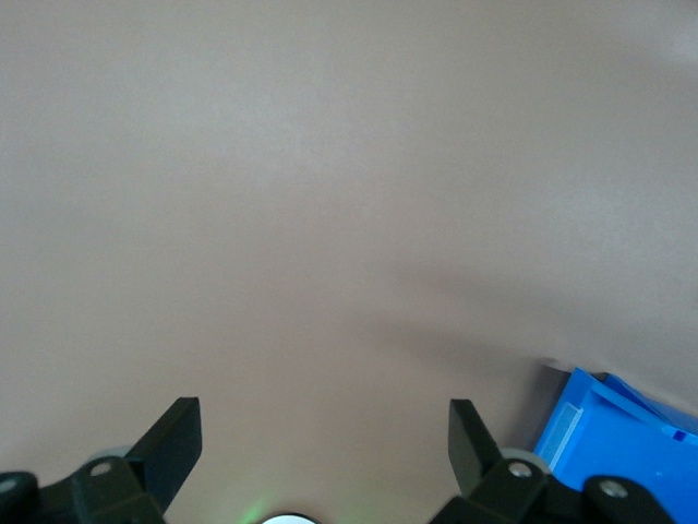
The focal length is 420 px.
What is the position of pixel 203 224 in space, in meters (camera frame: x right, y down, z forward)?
(-0.225, -0.064, 0.639)

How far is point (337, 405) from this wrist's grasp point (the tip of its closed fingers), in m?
0.528

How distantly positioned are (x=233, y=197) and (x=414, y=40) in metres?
0.337

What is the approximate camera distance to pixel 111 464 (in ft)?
0.354

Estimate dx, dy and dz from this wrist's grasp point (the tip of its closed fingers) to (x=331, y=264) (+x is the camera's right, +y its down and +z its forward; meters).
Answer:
(-0.022, -0.065, 0.470)

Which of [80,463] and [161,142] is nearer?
[161,142]

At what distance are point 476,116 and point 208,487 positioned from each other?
2.380 feet

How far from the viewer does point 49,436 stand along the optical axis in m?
0.716

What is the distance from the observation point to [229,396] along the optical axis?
68.0cm

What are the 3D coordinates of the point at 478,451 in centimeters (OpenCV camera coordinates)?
(3.5, 5.1, 11.6)

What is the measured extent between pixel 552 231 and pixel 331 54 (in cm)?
40.2

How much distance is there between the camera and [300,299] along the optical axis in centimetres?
64.6

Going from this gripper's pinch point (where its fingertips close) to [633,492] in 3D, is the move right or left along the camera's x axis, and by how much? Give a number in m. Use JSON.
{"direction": "right", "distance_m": 0.073}

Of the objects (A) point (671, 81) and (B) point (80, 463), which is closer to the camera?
(A) point (671, 81)

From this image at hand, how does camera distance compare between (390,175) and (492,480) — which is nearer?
(492,480)

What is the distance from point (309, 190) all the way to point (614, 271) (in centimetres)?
45.7

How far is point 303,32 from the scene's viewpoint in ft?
1.916

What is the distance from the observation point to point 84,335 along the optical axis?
0.681m

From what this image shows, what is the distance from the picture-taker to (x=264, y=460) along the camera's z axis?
69.3 cm

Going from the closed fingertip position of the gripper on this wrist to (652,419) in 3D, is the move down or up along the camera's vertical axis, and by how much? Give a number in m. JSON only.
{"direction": "down", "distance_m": 0.121}

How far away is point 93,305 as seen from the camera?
0.672 m

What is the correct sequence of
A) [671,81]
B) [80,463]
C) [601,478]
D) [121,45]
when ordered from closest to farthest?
[601,478] → [671,81] → [121,45] → [80,463]

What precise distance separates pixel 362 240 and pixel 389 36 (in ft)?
0.932

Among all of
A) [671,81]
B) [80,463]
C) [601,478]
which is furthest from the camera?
[80,463]

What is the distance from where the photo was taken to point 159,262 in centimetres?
65.3

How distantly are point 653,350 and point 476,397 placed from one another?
0.879ft

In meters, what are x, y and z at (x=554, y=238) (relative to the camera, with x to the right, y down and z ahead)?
(0.291, -0.040, 0.605)
